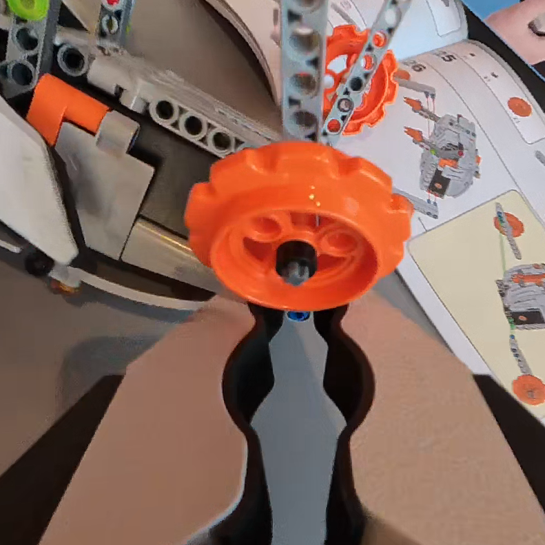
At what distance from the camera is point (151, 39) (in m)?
0.267

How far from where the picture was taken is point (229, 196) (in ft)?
0.296

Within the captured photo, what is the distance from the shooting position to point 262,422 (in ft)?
0.630

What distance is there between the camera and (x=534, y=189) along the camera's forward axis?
262 mm

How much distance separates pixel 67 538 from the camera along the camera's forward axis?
68 millimetres

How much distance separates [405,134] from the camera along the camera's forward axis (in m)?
0.255

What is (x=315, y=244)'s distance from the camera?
0.316 feet
